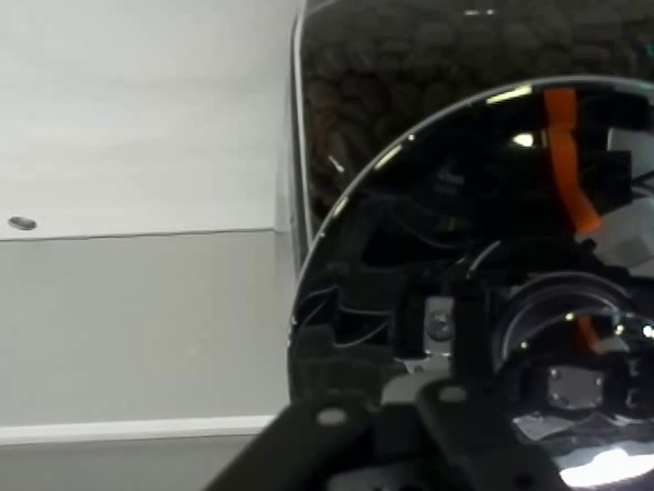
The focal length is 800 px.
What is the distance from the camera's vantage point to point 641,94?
0.16 m

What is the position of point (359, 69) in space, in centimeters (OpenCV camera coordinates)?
(0.9, -4.4, 20.3)

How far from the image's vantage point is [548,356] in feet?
0.52

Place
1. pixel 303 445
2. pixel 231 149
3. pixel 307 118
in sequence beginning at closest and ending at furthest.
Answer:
pixel 303 445 < pixel 307 118 < pixel 231 149

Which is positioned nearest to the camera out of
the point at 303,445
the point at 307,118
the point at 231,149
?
the point at 303,445

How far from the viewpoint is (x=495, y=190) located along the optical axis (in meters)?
0.17

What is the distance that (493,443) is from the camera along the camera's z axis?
0.341ft

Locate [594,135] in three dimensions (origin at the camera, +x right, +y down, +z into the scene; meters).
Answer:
(0.057, -0.024, 0.166)

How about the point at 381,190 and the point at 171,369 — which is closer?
the point at 381,190

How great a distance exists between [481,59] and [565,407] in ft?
0.28

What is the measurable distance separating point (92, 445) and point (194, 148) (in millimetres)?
144

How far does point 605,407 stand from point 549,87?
0.222 ft

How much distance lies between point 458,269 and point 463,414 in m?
0.06

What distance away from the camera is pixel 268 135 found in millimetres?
354

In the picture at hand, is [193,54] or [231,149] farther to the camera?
[231,149]

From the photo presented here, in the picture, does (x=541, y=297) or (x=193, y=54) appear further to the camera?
(x=193, y=54)

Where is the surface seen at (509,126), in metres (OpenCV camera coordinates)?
(0.039, -0.025, 0.168)

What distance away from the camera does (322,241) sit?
18.0 centimetres

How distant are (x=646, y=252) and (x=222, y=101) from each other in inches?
8.39

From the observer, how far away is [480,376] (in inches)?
5.18

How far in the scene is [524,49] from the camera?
0.19 m

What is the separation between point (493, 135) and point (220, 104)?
19.0cm

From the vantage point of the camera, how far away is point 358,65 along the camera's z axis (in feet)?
0.67
